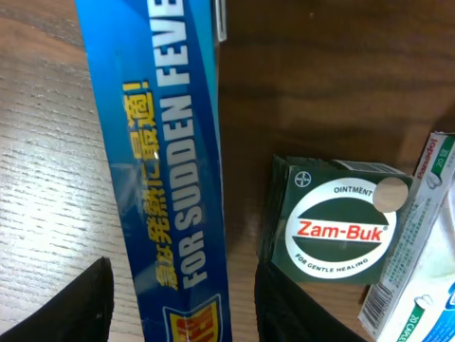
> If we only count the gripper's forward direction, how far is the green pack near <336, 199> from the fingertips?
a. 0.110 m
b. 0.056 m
b.
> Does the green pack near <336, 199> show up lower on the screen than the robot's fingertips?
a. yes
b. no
b.
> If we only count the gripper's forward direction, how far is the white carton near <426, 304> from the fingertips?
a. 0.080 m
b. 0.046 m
b.
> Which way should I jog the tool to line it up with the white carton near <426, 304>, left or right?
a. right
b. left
a.
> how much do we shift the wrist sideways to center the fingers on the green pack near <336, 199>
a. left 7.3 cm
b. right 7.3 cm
b.
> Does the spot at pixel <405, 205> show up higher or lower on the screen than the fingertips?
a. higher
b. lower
a.
